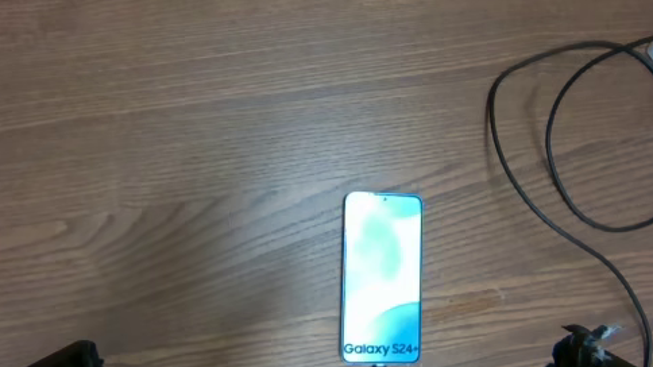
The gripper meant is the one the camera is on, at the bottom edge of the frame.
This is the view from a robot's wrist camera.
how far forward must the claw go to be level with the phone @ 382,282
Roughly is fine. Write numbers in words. Twenty-seven centimetres.
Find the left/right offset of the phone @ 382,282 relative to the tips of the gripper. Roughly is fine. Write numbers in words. Six centimetres to the right.
